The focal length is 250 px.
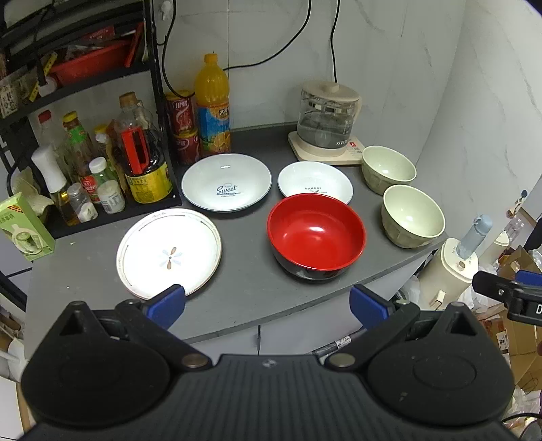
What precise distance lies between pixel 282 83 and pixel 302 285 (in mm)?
544

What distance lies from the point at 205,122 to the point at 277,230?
327 millimetres

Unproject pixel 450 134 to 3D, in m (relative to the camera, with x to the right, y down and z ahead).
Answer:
(0.839, -0.423, 0.889)

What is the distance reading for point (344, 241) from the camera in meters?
0.450

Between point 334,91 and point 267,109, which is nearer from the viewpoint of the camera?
point 334,91

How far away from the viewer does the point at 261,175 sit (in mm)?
574

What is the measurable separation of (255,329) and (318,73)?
69.7 centimetres

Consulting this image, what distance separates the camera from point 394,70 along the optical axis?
2.266 ft

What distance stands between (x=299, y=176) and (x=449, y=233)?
0.964m

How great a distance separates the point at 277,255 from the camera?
399mm

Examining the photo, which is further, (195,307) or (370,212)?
(370,212)

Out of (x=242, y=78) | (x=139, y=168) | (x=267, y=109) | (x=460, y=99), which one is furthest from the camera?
(x=460, y=99)

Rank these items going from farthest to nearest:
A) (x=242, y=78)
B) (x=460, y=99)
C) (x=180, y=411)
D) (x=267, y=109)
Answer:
(x=460, y=99), (x=267, y=109), (x=242, y=78), (x=180, y=411)

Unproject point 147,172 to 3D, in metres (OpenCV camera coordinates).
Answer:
(-0.247, -0.106, 0.449)

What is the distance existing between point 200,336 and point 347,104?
0.586 m

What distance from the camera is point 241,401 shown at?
0.044 m

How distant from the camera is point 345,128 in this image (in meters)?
0.591

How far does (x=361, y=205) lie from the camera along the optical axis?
22.33 inches

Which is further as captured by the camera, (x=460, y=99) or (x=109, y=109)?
(x=460, y=99)

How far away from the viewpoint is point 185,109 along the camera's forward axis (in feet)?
1.723

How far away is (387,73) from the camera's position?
2.273 ft

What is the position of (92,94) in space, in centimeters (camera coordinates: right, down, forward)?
(-43.7, -32.0, 43.0)

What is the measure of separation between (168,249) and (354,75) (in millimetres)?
743
